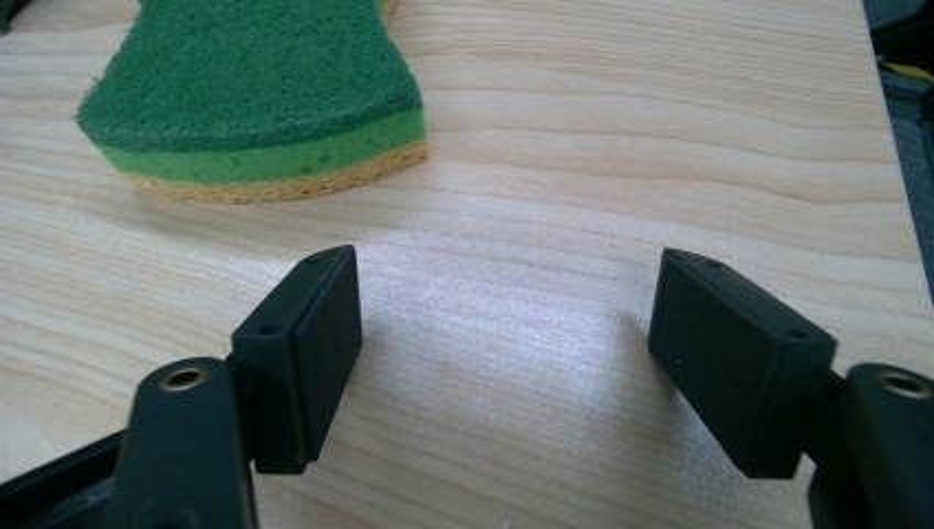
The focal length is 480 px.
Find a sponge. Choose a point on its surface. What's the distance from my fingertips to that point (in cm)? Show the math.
Where the fingertips would meet: at (503, 301), depth: about 11.2 cm
Sponge: at (258, 89), depth: about 10.6 cm
Ahead = object depth - fingertip depth = 10.6 - 11.2 = -0.6 cm
Right of the fingertips: about -5.5 cm
Down from the fingertips: about -4.8 cm
Straight-line distance = sqrt(ahead^2 + right^2 + down^2) = sqrt((-0.6)^2 + (-5.5)^2 + (-4.8)^2) = 7.3 cm
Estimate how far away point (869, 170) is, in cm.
13.1
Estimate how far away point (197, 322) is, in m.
0.11
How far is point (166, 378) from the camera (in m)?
0.06
